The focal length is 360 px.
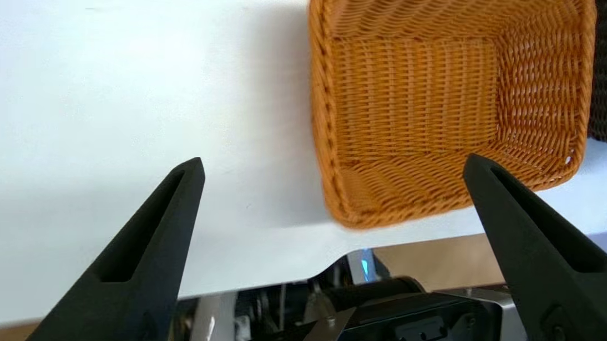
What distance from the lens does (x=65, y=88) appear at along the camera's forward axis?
27.4 cm

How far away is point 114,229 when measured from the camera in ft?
0.973

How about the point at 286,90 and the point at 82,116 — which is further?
the point at 286,90

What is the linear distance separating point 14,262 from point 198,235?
137 mm

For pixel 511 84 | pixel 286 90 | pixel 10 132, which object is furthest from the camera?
pixel 511 84

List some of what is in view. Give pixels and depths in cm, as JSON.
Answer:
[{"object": "orange basket", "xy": [440, 91], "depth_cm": 37.5}]

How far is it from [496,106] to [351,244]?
227 mm

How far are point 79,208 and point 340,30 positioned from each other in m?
0.263

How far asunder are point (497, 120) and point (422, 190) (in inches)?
6.51

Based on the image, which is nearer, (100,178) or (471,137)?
(100,178)

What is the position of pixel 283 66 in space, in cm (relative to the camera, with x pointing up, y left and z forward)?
(9.5, 1.8, 33.0)

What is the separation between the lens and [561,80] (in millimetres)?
348

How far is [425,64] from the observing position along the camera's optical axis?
0.367 m

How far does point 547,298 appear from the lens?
0.079 meters

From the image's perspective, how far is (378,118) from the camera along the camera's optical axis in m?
0.358

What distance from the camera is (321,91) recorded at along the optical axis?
25.0 centimetres

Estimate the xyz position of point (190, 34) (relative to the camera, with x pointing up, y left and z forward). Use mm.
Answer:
(112, 93, 300)

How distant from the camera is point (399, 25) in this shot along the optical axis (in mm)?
329
